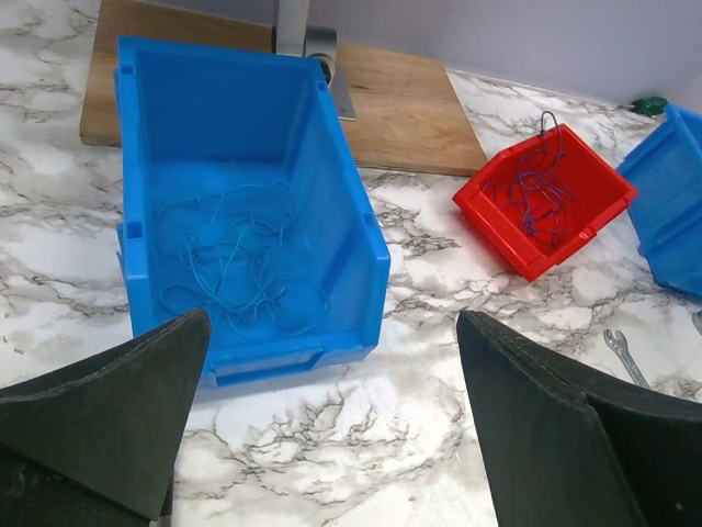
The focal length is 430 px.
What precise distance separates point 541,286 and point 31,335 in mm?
456

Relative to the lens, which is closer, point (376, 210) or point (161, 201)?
point (161, 201)

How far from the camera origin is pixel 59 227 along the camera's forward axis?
33.0 cm

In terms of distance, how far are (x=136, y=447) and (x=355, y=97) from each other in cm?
48.9

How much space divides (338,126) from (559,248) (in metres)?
0.245

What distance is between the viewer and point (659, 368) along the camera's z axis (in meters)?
0.453

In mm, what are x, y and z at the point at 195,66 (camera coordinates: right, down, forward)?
(-120, -154, 324)

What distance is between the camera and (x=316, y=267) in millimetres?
369

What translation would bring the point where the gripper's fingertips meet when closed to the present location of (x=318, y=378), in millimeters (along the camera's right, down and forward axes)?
(-21, 66, 182)

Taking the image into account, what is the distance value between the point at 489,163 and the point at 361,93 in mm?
188

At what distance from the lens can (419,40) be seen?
62.2 cm

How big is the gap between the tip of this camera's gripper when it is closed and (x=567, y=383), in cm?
8.1

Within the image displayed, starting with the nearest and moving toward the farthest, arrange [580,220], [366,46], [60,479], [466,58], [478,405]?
[60,479] → [478,405] → [580,220] → [366,46] → [466,58]

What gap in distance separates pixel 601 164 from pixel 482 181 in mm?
161

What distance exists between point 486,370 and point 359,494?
0.219 metres

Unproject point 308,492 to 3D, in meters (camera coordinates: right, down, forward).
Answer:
(-0.030, 0.150, 0.287)

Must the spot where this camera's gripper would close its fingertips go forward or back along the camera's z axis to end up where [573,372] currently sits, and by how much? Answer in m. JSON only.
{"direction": "back", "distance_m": 0.058}

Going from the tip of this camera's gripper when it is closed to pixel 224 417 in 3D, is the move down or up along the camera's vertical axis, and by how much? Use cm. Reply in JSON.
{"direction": "down", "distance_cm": 8.4}

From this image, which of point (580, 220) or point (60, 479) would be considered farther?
point (580, 220)

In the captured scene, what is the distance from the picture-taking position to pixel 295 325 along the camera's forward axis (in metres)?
0.344

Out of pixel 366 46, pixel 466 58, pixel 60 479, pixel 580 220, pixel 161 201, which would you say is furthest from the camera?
pixel 466 58

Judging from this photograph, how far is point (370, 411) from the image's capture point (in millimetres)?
330

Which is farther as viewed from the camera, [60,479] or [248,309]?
[248,309]

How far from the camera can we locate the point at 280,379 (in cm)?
32.1

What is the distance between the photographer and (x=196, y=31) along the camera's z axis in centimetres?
49.0

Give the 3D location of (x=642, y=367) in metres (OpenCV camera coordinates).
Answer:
(0.303, 0.103, 0.446)

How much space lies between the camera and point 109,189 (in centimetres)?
36.1
